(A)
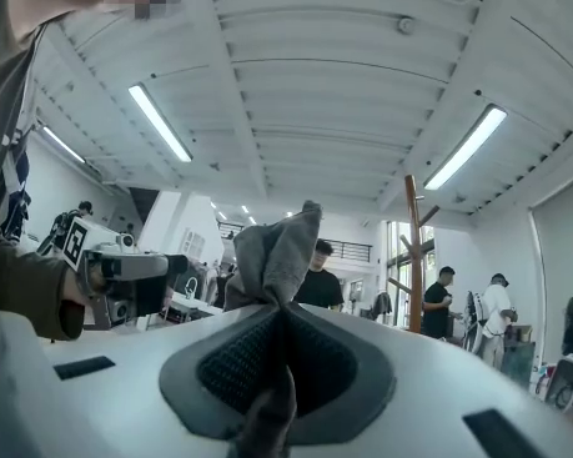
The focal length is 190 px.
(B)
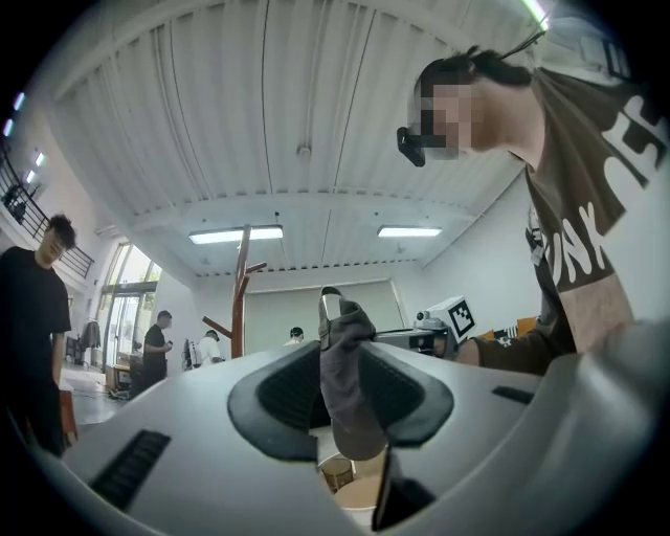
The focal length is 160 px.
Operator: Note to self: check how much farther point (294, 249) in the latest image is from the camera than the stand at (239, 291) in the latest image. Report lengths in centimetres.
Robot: 233 cm
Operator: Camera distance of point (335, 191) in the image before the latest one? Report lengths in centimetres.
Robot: 299 cm
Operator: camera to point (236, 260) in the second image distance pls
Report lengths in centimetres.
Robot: 268 cm
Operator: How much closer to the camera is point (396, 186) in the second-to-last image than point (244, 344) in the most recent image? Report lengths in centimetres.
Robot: 45 cm
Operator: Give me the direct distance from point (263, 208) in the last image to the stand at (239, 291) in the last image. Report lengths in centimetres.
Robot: 172 cm
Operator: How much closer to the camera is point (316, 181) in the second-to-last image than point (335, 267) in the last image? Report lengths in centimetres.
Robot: 90 cm
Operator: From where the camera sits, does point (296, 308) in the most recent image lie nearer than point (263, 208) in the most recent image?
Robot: no
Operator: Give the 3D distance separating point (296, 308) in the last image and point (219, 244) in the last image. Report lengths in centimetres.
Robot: 197 cm
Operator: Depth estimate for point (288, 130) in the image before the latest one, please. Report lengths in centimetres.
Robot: 196 cm
